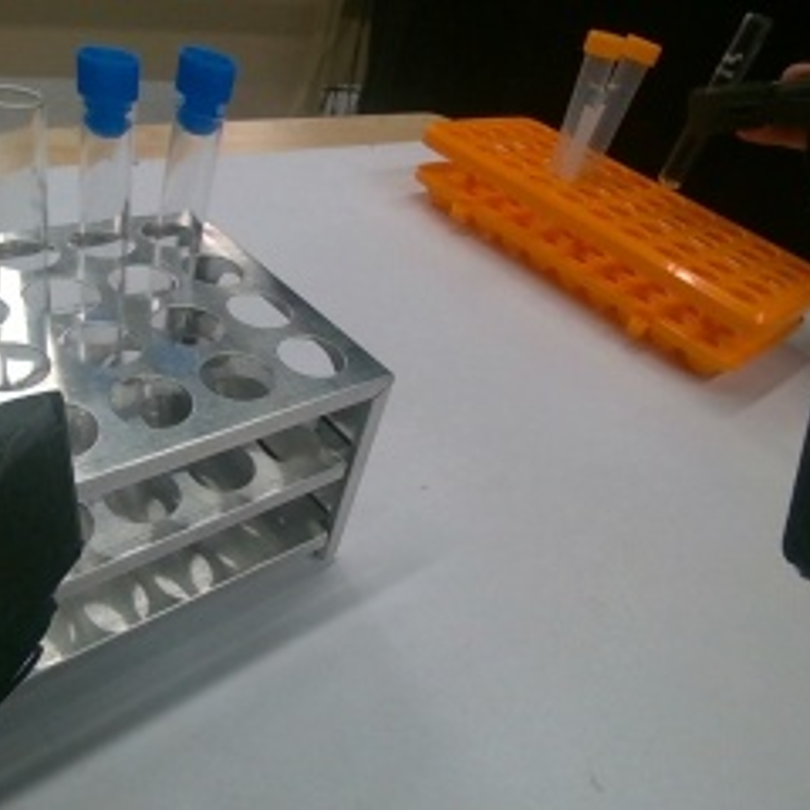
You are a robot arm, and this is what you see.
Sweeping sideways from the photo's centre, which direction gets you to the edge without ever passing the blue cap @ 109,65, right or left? Right
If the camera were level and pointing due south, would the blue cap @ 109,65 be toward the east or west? East
